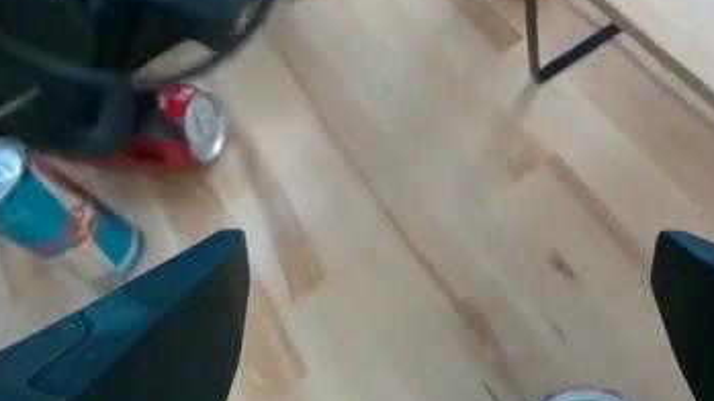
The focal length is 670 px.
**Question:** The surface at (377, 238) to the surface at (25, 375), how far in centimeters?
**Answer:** 40.8 centimetres

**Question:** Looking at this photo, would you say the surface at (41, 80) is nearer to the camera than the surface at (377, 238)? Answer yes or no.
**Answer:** yes

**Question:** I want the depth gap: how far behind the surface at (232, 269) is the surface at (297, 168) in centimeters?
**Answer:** 41.8 centimetres

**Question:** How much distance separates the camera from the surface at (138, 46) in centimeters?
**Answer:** 35.1 centimetres

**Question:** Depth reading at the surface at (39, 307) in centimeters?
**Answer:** 52.7 centimetres

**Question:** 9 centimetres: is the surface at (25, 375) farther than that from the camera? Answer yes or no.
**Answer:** no

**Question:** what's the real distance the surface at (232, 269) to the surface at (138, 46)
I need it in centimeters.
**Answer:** 28.5 centimetres

